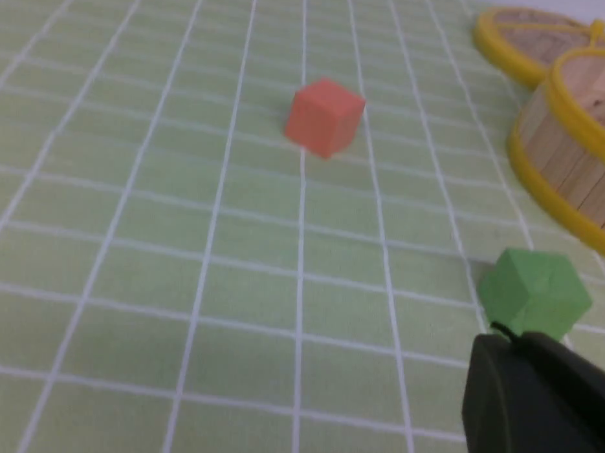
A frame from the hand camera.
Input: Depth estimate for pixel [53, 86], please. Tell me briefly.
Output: Roughly 36.2 cm from the viewpoint.
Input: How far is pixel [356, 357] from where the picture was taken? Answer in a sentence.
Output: It's 26.3 cm away.
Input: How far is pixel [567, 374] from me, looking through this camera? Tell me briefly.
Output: Approximately 9.7 cm.
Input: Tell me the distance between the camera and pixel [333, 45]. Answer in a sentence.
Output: I'd say 51.6 cm.
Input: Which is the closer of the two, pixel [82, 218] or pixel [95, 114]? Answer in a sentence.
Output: The closer one is pixel [82, 218].
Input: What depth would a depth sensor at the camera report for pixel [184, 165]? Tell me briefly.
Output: 33.6 cm.
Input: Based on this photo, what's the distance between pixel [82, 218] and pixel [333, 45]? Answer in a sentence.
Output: My estimate is 31.1 cm.
